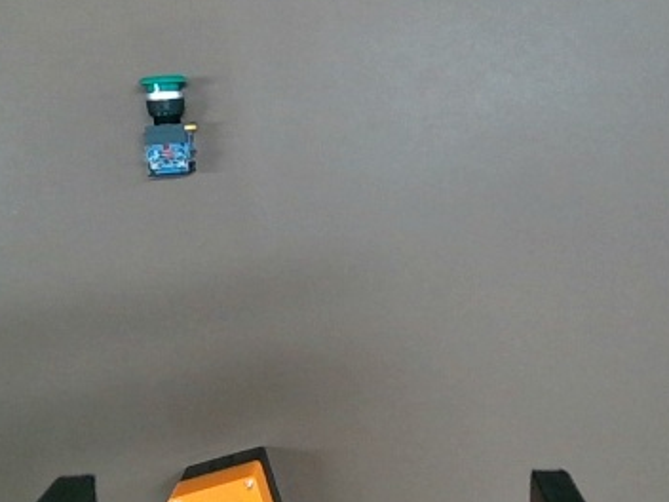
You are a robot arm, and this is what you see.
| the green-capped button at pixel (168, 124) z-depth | 59cm |
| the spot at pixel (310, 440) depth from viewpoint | 64cm |
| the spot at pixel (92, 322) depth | 63cm |
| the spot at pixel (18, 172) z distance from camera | 62cm |
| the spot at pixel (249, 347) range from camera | 63cm |
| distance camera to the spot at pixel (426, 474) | 64cm |
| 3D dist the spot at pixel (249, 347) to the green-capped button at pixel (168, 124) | 20cm |
